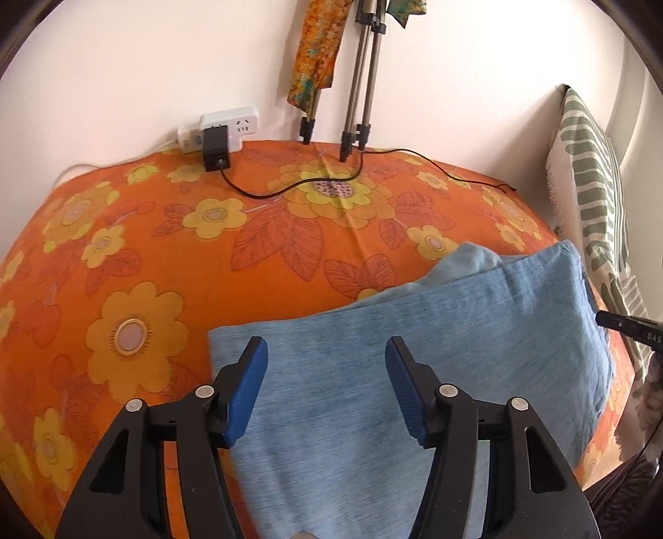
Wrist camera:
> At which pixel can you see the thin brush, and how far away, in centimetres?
not in view
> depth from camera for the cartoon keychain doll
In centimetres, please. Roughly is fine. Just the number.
not in this picture
> What's the z-distance of the spot at 433,367 from the camera? In centimetres, please. Roughly is fine. Just the number.
16
> The black plug — depth? In centimetres, please. Roughly is fine. Just the number.
27
> Give me the direct distance from the spot at 383,398 to the spot at 280,103. In centimetres, please. Roughly is fine. Just the number.
43
